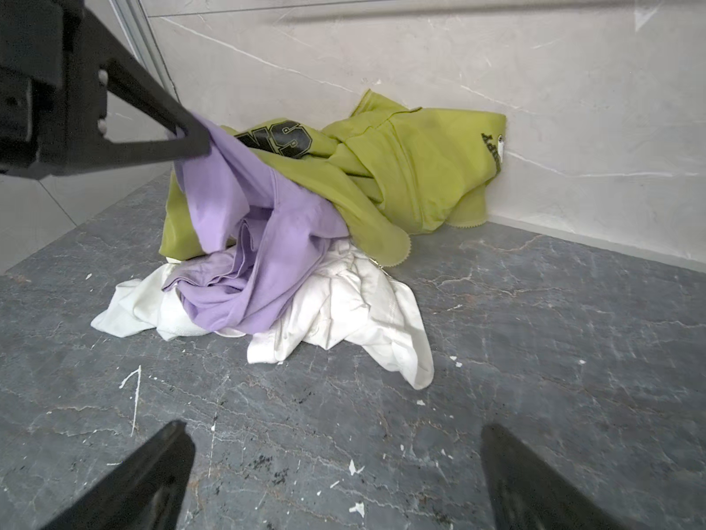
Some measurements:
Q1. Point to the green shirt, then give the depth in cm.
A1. (416, 175), 33 centimetres

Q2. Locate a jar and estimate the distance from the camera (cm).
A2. This image doesn't seem to have a jar in it.

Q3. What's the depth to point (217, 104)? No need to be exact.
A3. Estimated at 59 centimetres.

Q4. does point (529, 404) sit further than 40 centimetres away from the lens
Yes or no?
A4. No.

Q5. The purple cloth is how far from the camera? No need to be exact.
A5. 27 centimetres or so.

